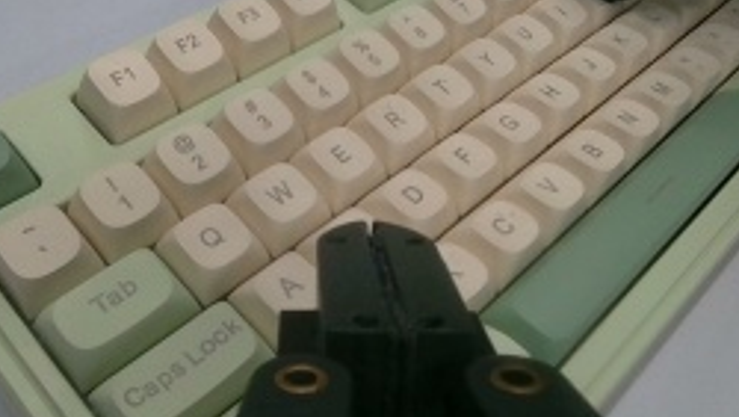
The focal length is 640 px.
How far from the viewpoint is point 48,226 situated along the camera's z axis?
0.398 ft

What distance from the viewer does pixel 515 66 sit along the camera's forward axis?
0.185 meters

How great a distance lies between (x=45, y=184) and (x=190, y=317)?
1.80 inches

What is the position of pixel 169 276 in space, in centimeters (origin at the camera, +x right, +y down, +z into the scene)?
(-4.0, 1.3, 12.4)

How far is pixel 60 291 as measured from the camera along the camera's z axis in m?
0.119

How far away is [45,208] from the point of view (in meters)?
0.123

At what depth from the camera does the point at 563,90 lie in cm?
18.1

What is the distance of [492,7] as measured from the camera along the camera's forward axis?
198 mm

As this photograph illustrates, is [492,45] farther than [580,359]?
Yes

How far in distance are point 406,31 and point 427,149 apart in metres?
0.037

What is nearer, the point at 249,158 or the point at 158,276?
the point at 158,276

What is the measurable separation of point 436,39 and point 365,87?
1.11 inches

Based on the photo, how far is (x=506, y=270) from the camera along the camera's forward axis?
143 millimetres

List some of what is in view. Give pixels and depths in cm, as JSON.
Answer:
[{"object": "key", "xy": [291, 288], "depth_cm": 12.8}]

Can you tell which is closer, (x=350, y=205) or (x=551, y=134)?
(x=350, y=205)

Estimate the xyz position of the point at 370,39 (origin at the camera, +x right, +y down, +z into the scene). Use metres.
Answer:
(0.000, -0.045, 0.174)

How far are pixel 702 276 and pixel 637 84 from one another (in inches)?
2.37

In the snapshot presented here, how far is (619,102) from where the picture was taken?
18.4 centimetres
